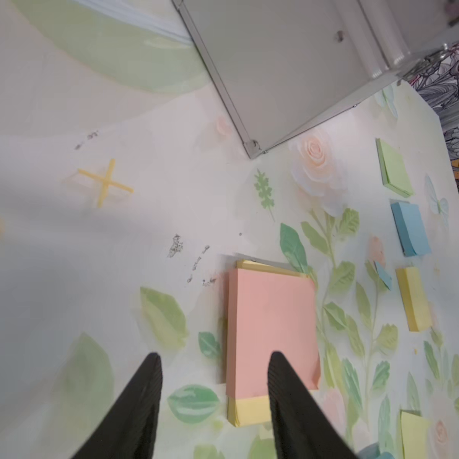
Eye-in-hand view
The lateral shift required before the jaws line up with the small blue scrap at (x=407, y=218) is twenty-nine centimetres to the right.
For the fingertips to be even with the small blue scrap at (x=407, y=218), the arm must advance twenty-nine centimetres.
